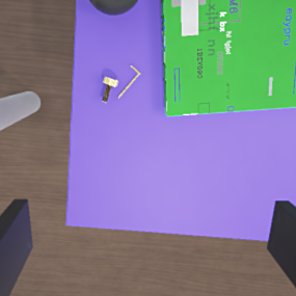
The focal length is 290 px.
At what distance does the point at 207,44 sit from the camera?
361 mm

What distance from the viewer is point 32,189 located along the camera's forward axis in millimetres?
1267

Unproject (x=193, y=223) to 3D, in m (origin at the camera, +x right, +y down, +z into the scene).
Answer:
(0.069, 0.116, 0.449)

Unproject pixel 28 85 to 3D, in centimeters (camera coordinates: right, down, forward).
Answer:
(-49.2, -25.7, 114.4)

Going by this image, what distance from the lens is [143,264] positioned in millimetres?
1426

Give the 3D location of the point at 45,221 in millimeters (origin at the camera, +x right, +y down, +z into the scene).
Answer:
(-483, 345, 1316)

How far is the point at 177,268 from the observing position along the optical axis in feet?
4.75

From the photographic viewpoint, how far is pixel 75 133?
15.50 inches

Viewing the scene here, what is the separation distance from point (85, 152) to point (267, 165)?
263 millimetres

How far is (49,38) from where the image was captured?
3.622 ft

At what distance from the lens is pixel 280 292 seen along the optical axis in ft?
5.06

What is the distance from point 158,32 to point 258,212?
30.1 cm

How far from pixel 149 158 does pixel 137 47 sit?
5.98 inches

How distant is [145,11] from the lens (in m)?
0.36

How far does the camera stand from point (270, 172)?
437 mm
